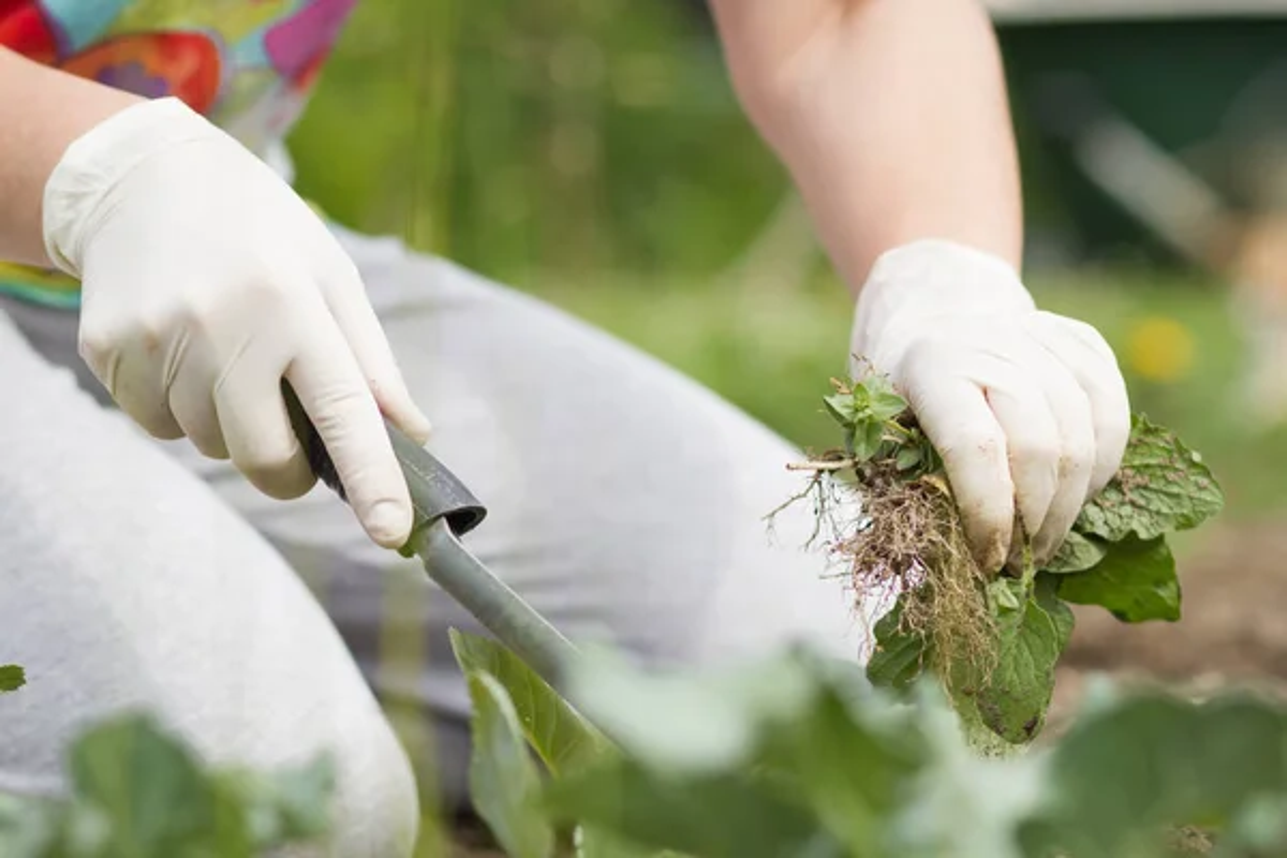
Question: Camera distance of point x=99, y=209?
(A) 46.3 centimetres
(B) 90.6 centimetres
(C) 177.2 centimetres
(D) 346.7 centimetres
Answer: B

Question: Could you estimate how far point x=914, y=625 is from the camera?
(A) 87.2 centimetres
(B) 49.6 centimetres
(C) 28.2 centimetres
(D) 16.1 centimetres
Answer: A

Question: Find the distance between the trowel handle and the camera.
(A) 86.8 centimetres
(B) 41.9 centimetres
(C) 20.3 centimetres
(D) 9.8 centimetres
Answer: A

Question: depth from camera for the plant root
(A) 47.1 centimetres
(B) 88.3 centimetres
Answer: B

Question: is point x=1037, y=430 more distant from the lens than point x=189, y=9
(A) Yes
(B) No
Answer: B

